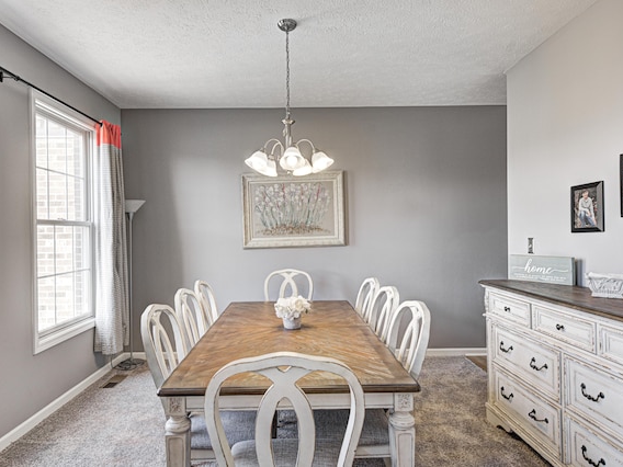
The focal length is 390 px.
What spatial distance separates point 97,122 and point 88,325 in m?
1.82

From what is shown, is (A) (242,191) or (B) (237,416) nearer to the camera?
(B) (237,416)

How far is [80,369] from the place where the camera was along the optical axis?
10.5 feet

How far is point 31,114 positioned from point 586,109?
358 centimetres

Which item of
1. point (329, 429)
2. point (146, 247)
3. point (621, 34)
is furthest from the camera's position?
point (146, 247)

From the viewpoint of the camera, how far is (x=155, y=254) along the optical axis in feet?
13.2

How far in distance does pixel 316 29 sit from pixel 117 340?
10.1 ft

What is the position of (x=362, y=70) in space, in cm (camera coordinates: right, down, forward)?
(42, -135, 325)

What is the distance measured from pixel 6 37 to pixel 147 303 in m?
2.57

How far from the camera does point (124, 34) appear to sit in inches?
99.8

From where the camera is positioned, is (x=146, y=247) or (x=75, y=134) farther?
(x=146, y=247)

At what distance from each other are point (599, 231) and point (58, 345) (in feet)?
12.2

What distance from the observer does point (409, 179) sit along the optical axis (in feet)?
13.8

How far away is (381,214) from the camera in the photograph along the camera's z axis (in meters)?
4.19

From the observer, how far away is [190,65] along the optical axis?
3.03 m

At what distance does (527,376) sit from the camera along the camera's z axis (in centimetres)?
229

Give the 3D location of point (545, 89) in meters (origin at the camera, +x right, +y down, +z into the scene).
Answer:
(1.61, -0.99, 2.75)

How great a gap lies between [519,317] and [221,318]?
189 centimetres

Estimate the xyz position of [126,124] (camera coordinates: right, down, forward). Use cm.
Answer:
(-196, -115, 405)

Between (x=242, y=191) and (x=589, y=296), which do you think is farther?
(x=242, y=191)

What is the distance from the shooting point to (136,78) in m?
3.27

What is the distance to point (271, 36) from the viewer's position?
2.63m

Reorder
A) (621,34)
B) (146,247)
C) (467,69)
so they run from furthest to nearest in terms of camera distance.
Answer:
(146,247) → (467,69) → (621,34)
